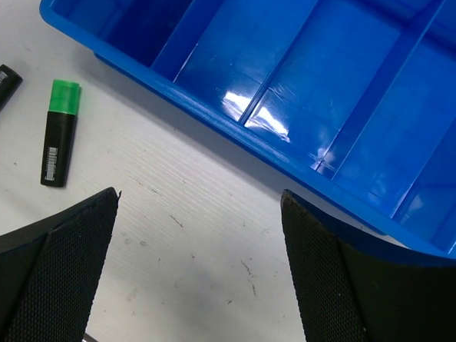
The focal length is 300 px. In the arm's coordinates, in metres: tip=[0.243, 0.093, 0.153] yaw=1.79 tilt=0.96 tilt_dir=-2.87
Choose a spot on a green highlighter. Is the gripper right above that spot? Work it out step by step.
Green highlighter: at (61, 134)
Going straight down, the gripper lands at: (215, 189)
Gap right in the image ≈ -0.150 m
Gap up in the image ≈ 0.053 m
Image right, in the arm's axes = (cos(yaw), sin(yaw)) = (cos(1.79), sin(1.79)) = (-0.217, 0.976)
Image up, in the arm's axes = (-sin(yaw), cos(yaw)) = (-0.976, -0.217)
Move = gap right * image right + gap up * image up = -0.150 * (-0.217, 0.976) + 0.053 * (-0.976, -0.217) = (-0.019, -0.158) m
Goal = tip + move = (0.243, 0.093) + (-0.019, -0.158) = (0.224, -0.065) m
Length of the move = sqrt((-0.019)^2 + (-0.158)^2) = 0.159 m
Lined up (within 0.02 m)? 0.159 >= 0.02, so no
